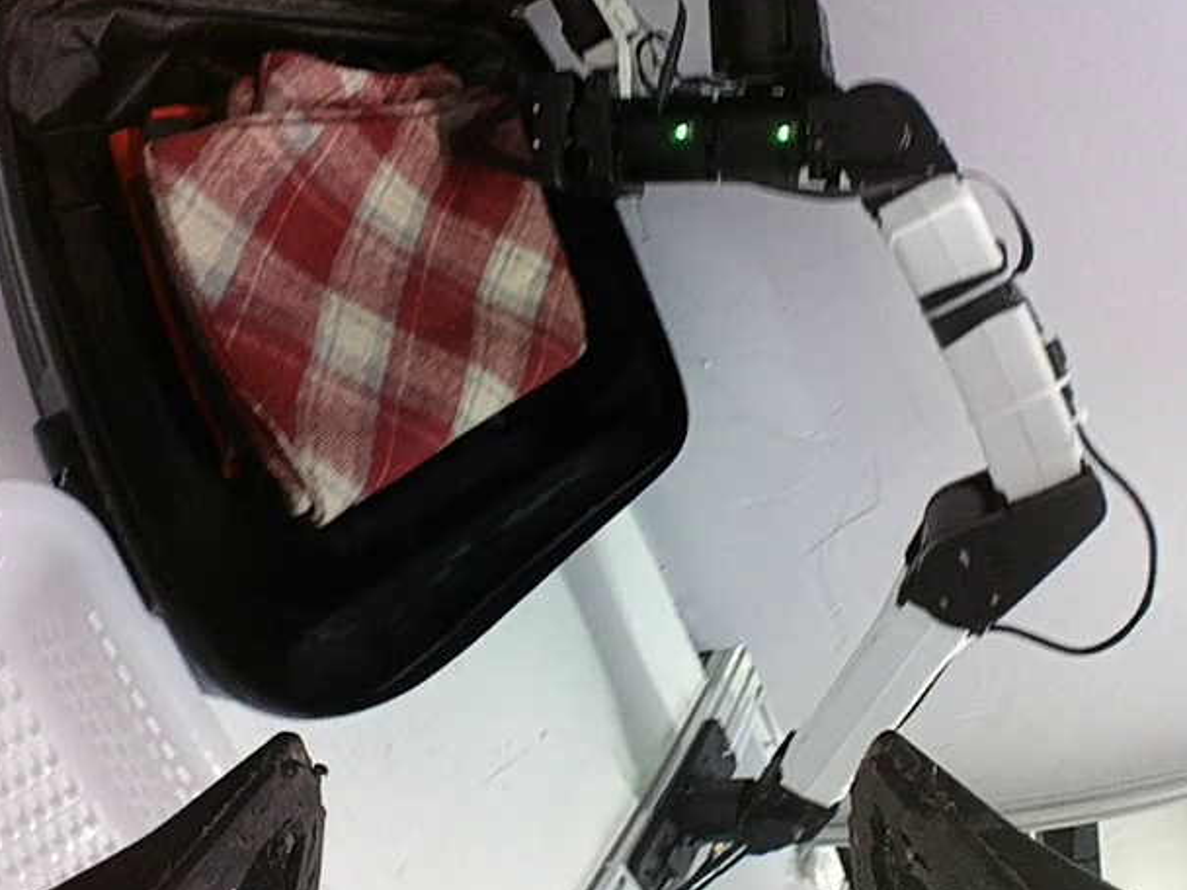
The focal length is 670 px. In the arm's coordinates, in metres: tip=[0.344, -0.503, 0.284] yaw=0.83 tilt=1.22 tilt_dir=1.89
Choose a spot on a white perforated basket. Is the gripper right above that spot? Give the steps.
White perforated basket: at (106, 738)
Going straight down, the gripper lands at: (189, 740)
Gap right in the picture: about -0.007 m
Gap up in the picture: about -0.009 m
Picture right, in the arm's axes = (cos(yaw), sin(yaw)) = (cos(0.83), sin(0.83)) = (0.675, 0.738)
Picture up, in the arm's axes = (-sin(yaw), cos(yaw)) = (-0.738, 0.675)
Move = gap right * picture right + gap up * picture up = -0.007 * (0.675, 0.738) + (-0.009) * (-0.738, 0.675) = (0.002, -0.011) m
Target = tip + move = (0.344, -0.503) + (0.002, -0.011) = (0.346, -0.514) m
Length of the move = sqrt(0.002^2 + (-0.011)^2) = 0.011 m
Lined up (within 0.02 m)? 0.011 < 0.02, so yes
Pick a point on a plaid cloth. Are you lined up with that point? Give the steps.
Plaid cloth: at (379, 289)
Going straight down, the gripper lands at: (189, 740)
Gap right in the picture: about 0.050 m
Gap up in the picture: about 0.233 m
Picture right, in the arm's axes = (cos(yaw), sin(yaw)) = (cos(0.83), sin(0.83)) = (0.675, 0.738)
Picture up, in the arm's axes = (-sin(yaw), cos(yaw)) = (-0.738, 0.675)
Move = gap right * picture right + gap up * picture up = 0.050 * (0.675, 0.738) + 0.233 * (-0.738, 0.675) = (-0.138, 0.194) m
Target = tip + move = (0.344, -0.503) + (-0.138, 0.194) = (0.206, -0.309) m
Length of the move = sqrt((-0.138)^2 + 0.194^2) = 0.238 m
Lined up (within 0.02 m)? 0.238 >= 0.02, so no
